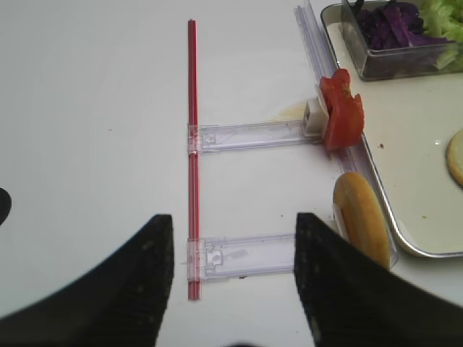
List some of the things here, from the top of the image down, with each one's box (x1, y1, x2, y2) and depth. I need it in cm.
1. clear plastic container: [341, 0, 463, 80]; 43.0 cm
2. purple cabbage: [354, 0, 449, 51]; 45.3 cm
3. white tray: [321, 5, 463, 257]; 40.9 cm
4. red rod: [188, 20, 200, 301]; 32.1 cm
5. red tomato piece: [320, 69, 364, 150]; 34.6 cm
6. bread slice: [333, 172, 390, 270]; 25.1 cm
7. black object: [0, 188, 12, 226]; 38.0 cm

